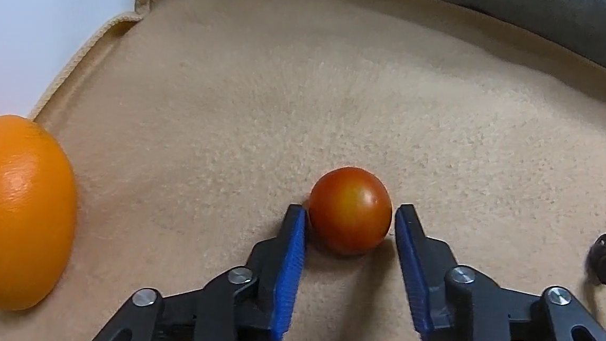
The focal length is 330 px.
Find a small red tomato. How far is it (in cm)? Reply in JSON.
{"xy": [350, 212], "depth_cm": 10.9}
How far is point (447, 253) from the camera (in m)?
0.090
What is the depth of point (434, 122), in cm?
17.2
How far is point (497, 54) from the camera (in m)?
0.225
